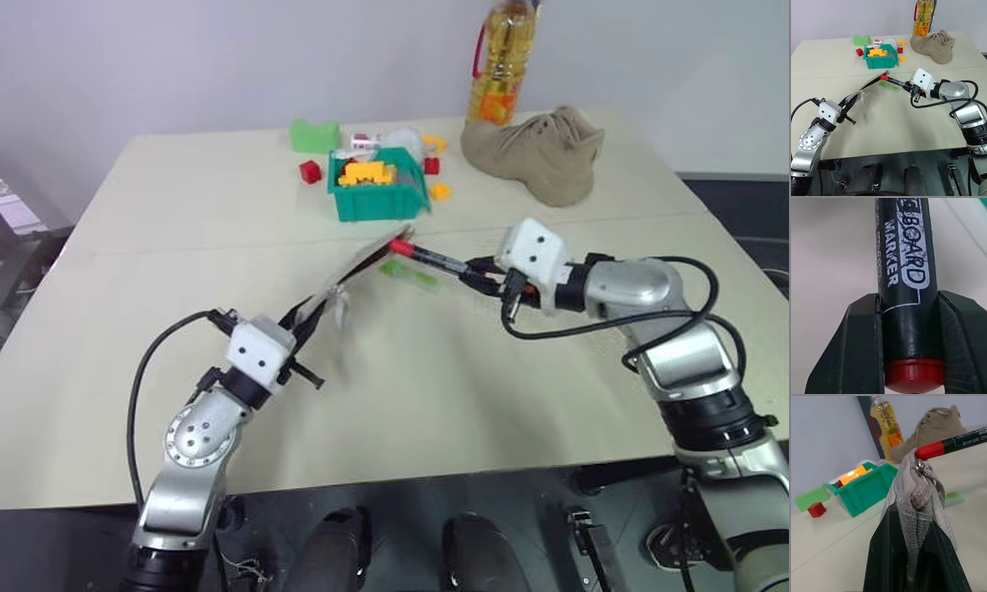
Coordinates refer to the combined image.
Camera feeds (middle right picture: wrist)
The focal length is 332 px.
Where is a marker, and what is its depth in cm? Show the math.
Position in the image: (899, 244)
Edges: (876, 241), (931, 237)
Size in pixels = √((931 - 876)² + (241 - 237)²) = 55 px
Actual size ≈ 1.7 cm
Depth = focal length · actual size / size in pixels = 332 · 1.7 / 55 = 10.3 cm
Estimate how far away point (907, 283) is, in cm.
9.0
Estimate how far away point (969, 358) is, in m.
0.065
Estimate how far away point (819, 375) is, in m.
0.065
